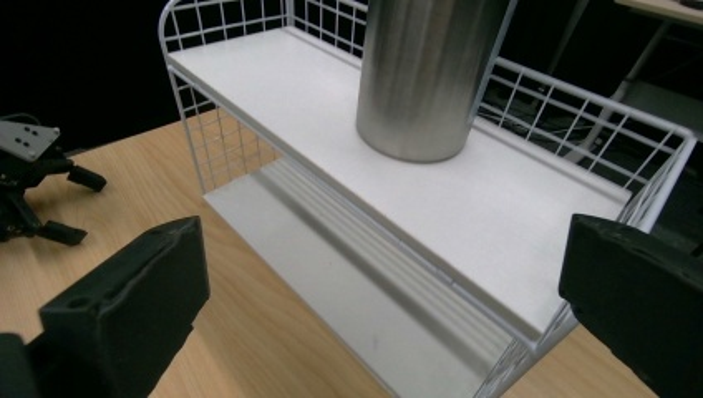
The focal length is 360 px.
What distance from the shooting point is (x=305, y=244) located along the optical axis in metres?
0.436

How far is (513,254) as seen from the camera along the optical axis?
0.207 metres

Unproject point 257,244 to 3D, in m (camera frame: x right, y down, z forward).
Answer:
(-0.111, 0.055, 0.431)

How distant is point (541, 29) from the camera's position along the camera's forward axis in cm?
188.6

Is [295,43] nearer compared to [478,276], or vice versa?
[478,276]

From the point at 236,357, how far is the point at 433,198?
0.253 metres

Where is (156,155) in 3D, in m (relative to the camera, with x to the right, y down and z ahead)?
(-0.300, -0.067, 0.555)

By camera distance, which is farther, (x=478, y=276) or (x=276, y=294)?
(x=276, y=294)

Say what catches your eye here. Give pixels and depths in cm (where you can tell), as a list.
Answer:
- tumbler (426,75): 21.3 cm
- rack (199,92)

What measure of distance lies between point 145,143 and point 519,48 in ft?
6.788

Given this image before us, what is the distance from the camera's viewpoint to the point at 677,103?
1.410 meters

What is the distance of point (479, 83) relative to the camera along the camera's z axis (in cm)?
22.8

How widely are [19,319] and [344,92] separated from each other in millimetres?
392

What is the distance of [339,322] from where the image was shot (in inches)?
14.50

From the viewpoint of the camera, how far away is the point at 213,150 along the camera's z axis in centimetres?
57.1

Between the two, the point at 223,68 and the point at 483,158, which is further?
the point at 223,68

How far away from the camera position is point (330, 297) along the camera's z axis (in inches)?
15.27

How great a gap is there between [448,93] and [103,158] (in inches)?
21.27
